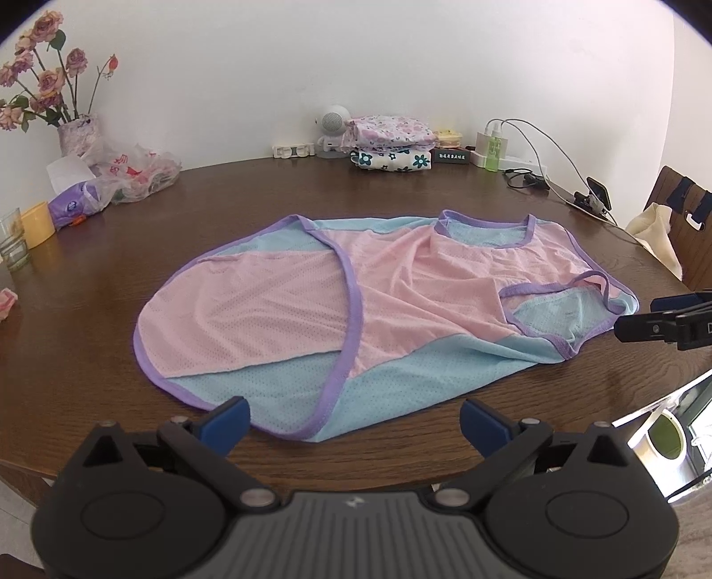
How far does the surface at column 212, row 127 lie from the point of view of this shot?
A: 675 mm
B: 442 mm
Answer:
A
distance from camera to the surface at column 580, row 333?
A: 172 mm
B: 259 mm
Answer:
B
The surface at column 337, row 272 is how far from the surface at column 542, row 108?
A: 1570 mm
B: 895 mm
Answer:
B
